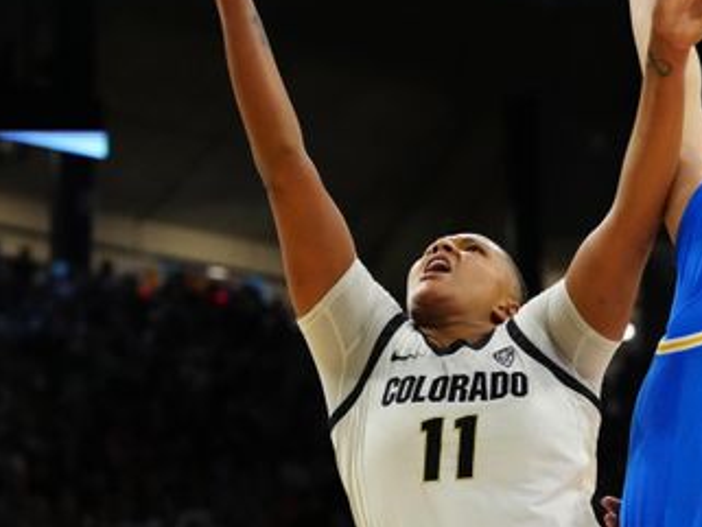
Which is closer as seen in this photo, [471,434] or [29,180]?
[471,434]

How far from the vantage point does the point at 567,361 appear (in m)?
4.32

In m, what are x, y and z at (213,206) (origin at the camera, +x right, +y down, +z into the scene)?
(-1.58, -0.65, 26.14)

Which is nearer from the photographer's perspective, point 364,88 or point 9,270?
point 9,270

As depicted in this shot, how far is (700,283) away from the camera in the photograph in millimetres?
3847

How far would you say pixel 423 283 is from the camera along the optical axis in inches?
175

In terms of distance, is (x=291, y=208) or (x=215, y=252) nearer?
(x=291, y=208)

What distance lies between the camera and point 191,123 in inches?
1005

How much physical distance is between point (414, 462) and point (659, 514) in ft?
2.13

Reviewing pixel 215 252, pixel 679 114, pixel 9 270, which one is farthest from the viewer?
pixel 215 252

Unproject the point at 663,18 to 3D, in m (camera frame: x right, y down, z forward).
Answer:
(0.53, -0.42, 3.86)

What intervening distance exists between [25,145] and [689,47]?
1944cm

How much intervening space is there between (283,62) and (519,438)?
69.3 feet

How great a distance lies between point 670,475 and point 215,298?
20.3 metres

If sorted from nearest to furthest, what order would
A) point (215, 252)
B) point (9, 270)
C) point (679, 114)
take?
1. point (679, 114)
2. point (9, 270)
3. point (215, 252)

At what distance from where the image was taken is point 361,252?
26235 mm

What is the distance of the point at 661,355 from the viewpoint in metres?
3.91

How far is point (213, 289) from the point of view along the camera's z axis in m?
24.6

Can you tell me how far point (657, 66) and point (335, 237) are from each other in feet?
2.84

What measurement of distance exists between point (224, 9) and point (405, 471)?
972mm

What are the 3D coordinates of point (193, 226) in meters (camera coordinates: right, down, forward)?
(-1.81, -0.43, 26.23)

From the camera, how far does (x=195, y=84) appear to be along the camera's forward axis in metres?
25.3

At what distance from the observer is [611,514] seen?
4328mm
